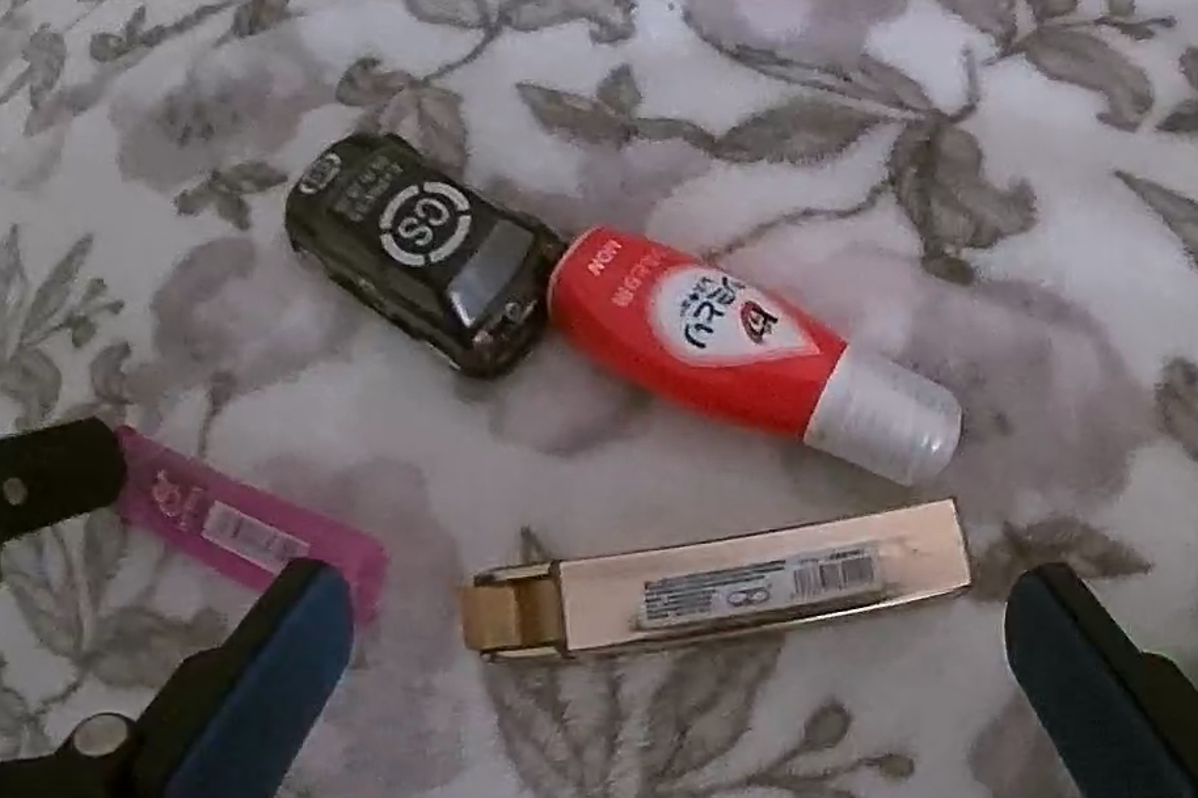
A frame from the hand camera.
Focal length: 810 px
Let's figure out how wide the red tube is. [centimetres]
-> 2.3 cm.
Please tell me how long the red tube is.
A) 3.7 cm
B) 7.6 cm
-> B
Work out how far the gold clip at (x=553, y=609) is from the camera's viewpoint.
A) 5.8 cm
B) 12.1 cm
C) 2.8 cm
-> B
